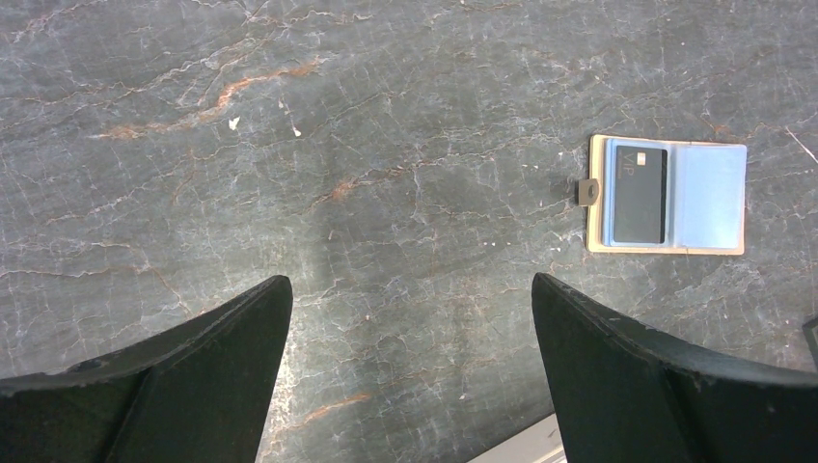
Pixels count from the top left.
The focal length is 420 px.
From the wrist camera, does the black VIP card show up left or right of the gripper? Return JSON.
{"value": "right"}
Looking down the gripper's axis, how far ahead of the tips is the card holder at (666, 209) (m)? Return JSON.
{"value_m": 0.174}
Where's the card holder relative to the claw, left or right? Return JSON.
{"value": "right"}
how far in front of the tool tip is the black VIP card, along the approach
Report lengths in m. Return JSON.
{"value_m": 0.187}
